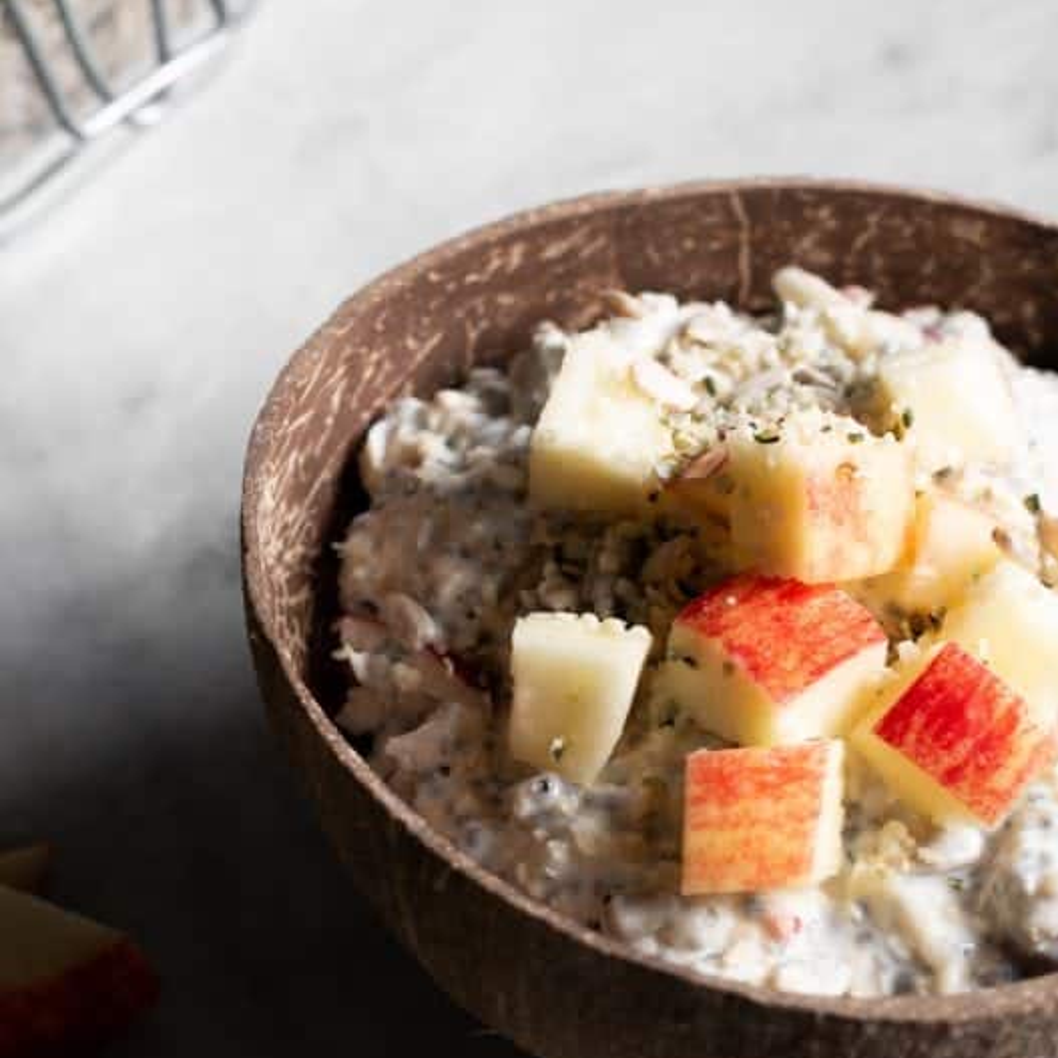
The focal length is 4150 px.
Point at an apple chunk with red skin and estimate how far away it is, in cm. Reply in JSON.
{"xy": [773, 659], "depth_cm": 44.9}
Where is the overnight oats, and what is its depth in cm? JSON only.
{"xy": [787, 643], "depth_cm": 45.2}
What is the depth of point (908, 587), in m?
0.468
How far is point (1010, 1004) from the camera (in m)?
0.435
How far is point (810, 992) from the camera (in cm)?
44.3
